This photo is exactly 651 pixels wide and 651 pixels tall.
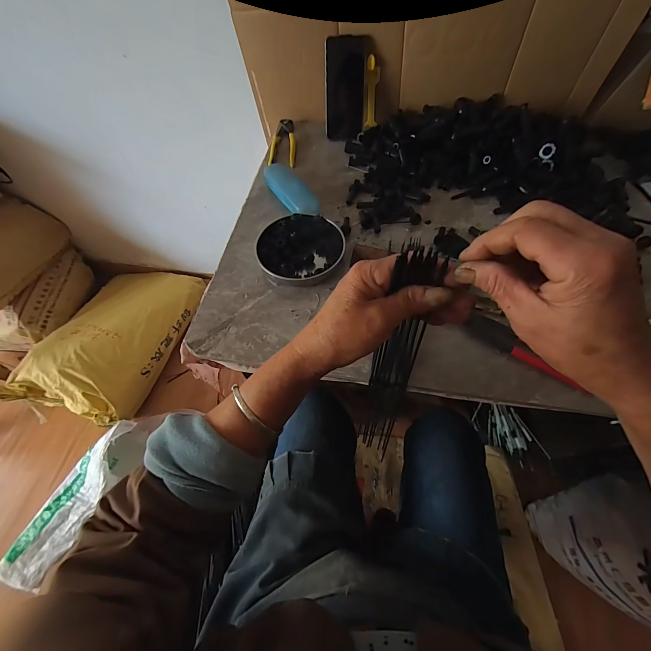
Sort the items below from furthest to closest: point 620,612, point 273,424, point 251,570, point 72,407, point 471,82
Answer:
point 72,407 → point 620,612 → point 471,82 → point 251,570 → point 273,424

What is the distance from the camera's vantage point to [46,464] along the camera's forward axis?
1143 millimetres

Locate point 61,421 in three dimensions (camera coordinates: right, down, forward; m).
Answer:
(-0.995, 0.362, 1.164)

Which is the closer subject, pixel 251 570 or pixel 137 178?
pixel 251 570

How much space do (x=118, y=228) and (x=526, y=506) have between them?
1870 mm

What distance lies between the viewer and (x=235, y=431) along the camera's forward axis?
0.24m

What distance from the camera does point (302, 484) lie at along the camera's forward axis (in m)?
0.49

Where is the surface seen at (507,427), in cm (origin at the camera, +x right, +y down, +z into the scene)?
(63.0, 35.4, 106.9)

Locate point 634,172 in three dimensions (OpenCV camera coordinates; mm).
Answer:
(598, -296, 599)

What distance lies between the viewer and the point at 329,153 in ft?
2.21

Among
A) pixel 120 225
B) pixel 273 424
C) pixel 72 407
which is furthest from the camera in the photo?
pixel 120 225

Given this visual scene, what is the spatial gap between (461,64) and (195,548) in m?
0.85

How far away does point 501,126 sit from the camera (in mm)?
596

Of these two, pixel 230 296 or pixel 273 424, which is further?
pixel 230 296

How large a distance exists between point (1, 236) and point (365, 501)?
1541mm

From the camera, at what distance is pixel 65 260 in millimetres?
1340

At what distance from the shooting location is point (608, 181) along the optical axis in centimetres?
56.5

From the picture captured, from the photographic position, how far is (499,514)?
1.01 metres

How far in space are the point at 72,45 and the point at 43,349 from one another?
0.94 meters

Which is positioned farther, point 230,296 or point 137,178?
point 137,178

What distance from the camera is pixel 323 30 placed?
604 mm

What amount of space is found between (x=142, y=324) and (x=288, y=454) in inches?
37.07

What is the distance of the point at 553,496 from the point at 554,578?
225mm
